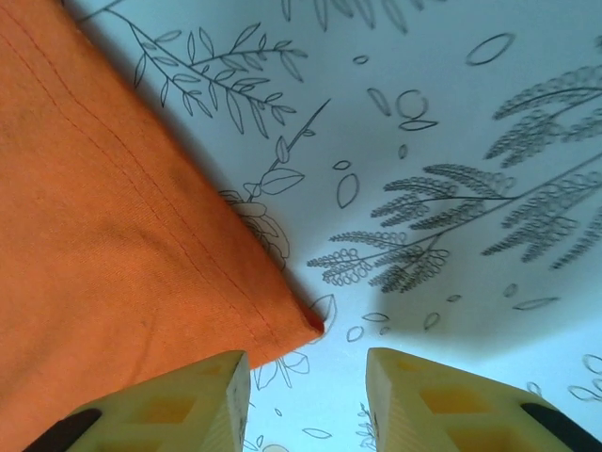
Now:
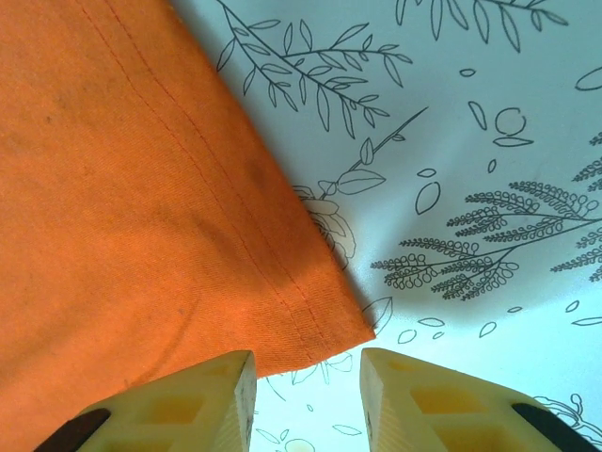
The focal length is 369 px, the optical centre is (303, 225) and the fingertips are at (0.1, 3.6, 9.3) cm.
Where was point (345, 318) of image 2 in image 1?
[293, 318]
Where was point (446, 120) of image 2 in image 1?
[350, 109]
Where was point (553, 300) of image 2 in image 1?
[490, 286]
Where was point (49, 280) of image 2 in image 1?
[25, 302]
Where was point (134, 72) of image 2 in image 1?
[58, 96]
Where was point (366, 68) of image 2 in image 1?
[266, 67]
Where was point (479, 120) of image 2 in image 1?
[381, 106]
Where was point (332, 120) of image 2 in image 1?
[245, 122]
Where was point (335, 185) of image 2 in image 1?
[259, 187]
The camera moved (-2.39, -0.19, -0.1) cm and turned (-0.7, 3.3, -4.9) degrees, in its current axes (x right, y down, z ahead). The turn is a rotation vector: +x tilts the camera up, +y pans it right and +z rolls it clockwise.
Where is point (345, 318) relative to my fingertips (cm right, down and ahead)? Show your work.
Same point in image 1: (293, 318)
Lens distortion: small
Corrected for the turn = (293, 318) rotated by (0.7, -3.3, 4.9) degrees = (264, 311)
Parallax in x = 264 - 345 = -81 px
Pixels from centre = 264 - 303 = -39 px
Depth = (focal length * move right - pixels from centre * move ahead) / parallax = (369 * (-2.39) - (-39) * (-0.1)) / (-81) = (-881.91 - 3.9) / (-81) = -885.81 / (-81) = 10.9 cm
Right of the camera = (x - centre x) * depth / focal length = (345 - 303) * 10.9 / 369 = 1.2 cm
Down from the camera = (y - centre y) * depth / focal length = (318 - 225) * 10.9 / 369 = 2.7 cm
Offset = (right, down, depth) - fingertips = (1.2, 2.7, 10.9) - (0.1, 3.6, 9.3) = (1.1, -0.9, 1.6) cm
Between the fingers? no
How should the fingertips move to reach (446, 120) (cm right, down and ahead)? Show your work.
Same point in image 1: (350, 109)
Lens distortion: small
Corrected for the turn = (350, 109) rotated by (0.7, -3.3, 4.9) degrees = (339, 108)
Parallax in x = 339 - 446 = -107 px
Pixels from centre = 339 - 303 = 36 px
Depth = (focal length * move right - pixels from centre * move ahead) / parallax = (369 * (-2.39) - 36 * (-0.1)) / (-107) = (-881.91 - (-3.6)) / (-107) = -878.31 / (-107) = 8.2 cm
Right of the camera = (x - centre x) * depth / focal length = (446 - 303) * 8.2 / 369 = 3.2 cm
Down from the camera = (y - centre y) * depth / focal length = (120 - 225) * 8.2 / 369 = -2.3 cm
Offset = (right, down, depth) - fingertips = (3.2, -2.3, 8.2) - (0.1, 3.6, 9.3) = (3.1, -5.9, -1.1) cm
Between the fingers? no
